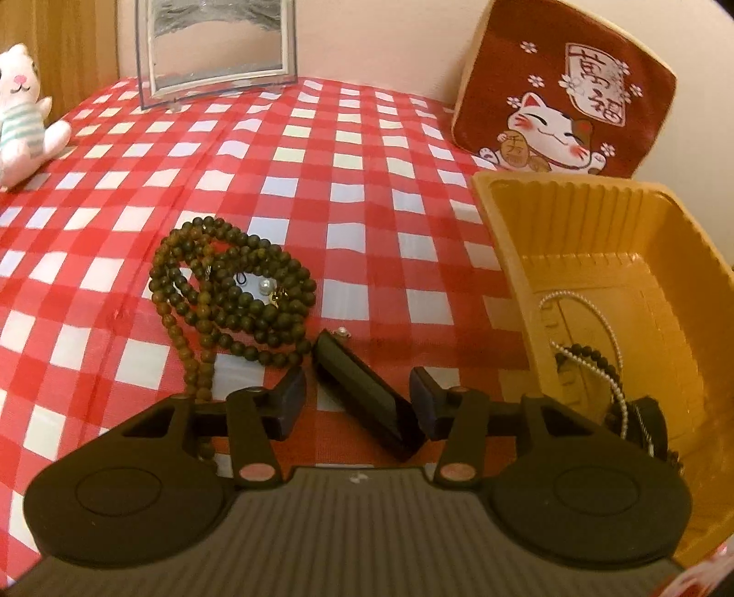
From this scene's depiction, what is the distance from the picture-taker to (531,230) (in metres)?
0.235

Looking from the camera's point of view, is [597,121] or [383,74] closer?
[597,121]

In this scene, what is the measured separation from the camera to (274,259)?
0.194 meters

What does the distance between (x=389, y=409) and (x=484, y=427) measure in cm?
6.5

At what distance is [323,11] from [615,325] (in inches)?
20.74

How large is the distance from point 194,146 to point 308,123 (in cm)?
12.8

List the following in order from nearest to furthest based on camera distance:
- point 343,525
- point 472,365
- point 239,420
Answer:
point 343,525
point 239,420
point 472,365

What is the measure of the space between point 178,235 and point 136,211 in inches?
2.68

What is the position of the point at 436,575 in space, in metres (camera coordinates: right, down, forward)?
(0.011, 0.041, 0.035)

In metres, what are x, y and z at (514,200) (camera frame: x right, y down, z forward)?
(0.112, -0.064, 0.222)

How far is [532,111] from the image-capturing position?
30.2cm

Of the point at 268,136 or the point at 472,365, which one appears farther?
the point at 268,136

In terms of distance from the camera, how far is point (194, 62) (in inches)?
12.54

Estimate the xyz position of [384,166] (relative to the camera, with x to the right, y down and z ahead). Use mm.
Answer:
(25, -117, 305)

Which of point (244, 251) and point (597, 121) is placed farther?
point (597, 121)

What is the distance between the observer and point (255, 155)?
28.3 centimetres

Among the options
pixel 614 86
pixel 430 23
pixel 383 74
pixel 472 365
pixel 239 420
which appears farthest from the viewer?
pixel 383 74

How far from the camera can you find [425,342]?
19.1 cm

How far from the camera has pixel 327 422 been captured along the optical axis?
154mm

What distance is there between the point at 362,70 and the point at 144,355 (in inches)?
19.34

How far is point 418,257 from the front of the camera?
0.234 m

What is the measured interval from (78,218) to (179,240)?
0.118m

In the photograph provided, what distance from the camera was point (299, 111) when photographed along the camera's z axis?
0.363 m
